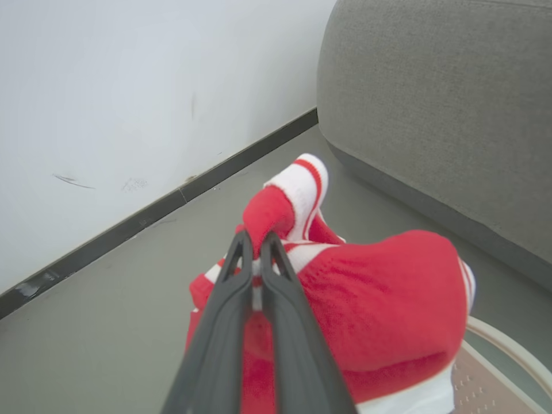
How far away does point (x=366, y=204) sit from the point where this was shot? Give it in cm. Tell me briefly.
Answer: From the lens, point (x=366, y=204) is about 54.2 centimeters away.
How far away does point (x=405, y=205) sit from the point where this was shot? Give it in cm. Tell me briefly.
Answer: From the lens, point (x=405, y=205) is about 52.2 centimeters away.
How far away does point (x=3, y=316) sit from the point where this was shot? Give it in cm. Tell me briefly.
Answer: From the lens, point (x=3, y=316) is about 51.7 centimeters away.
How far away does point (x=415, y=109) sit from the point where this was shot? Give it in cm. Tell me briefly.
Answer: From the lens, point (x=415, y=109) is about 33.3 centimeters away.
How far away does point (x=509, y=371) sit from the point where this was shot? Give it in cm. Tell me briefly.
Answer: From the lens, point (x=509, y=371) is about 33.6 centimeters away.
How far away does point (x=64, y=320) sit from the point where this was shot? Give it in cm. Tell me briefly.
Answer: From the lens, point (x=64, y=320) is about 49.3 centimeters away.
